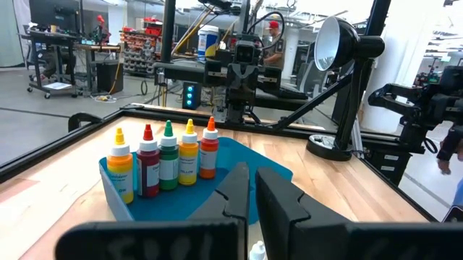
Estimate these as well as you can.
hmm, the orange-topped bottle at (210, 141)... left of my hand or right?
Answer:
Going by the photo, left.
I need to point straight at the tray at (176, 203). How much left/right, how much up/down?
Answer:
0.104 m to the left and 0.183 m down.
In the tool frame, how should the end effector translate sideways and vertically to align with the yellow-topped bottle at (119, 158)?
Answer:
It's 0.173 m to the left and 0.093 m down in the gripper's frame.
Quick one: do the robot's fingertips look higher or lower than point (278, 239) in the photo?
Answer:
The robot's fingertips are higher in the photo.
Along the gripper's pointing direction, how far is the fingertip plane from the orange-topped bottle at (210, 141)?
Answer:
Around 0.300 m forward.
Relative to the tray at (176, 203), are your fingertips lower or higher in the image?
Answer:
In the image, the fingertips appear higher than the tray at (176, 203).
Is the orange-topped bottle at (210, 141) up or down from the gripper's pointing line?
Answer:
In the gripper's own frame, the vertical direction toward the orange-topped bottle at (210, 141) is down.
